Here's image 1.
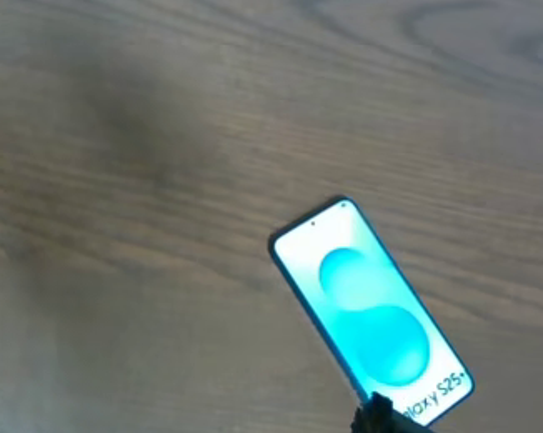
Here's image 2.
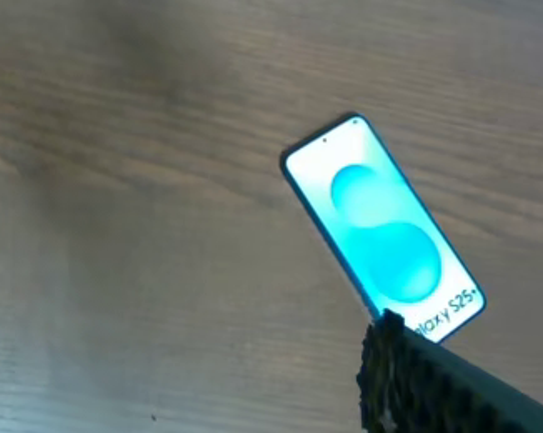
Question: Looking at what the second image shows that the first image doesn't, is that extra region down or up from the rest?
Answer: down

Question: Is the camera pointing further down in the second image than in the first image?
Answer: yes

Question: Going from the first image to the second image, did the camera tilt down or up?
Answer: down

